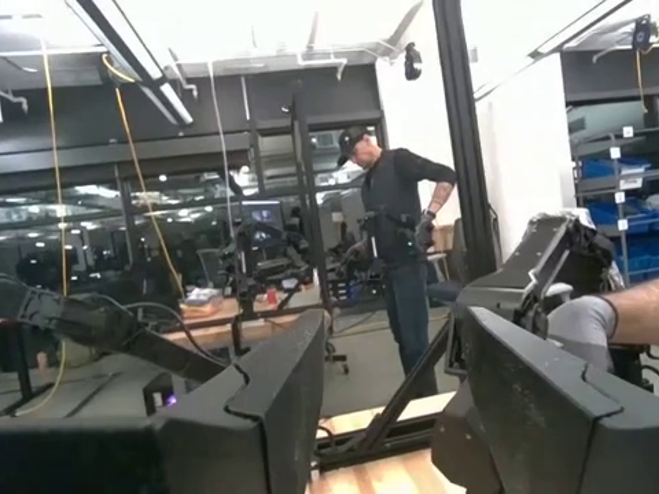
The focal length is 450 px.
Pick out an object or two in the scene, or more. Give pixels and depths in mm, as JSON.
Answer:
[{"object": "person", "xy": [398, 249], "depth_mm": 2269}]

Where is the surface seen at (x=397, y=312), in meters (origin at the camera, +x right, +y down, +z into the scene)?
(0.355, 0.339, 2.288)

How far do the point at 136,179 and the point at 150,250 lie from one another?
2.318 feet

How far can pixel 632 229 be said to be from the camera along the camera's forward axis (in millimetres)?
4281

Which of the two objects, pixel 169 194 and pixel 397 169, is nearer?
pixel 397 169

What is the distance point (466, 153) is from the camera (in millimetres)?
678

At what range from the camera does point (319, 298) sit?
222.8 cm

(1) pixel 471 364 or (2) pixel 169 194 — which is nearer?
(1) pixel 471 364

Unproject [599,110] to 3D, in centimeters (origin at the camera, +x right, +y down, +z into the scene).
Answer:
(306.9, -155.4, 483.8)

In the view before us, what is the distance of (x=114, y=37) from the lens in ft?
8.045

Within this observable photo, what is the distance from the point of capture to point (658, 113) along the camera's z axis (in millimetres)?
4848

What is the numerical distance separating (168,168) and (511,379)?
15.680 ft

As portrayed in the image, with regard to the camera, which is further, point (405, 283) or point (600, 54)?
point (600, 54)

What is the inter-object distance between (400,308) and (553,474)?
7.396 feet

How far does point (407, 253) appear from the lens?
2.261m

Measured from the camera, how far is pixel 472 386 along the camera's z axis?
0.315 ft

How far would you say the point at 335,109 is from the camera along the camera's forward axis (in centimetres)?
491.2

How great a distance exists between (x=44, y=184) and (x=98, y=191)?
1.491ft
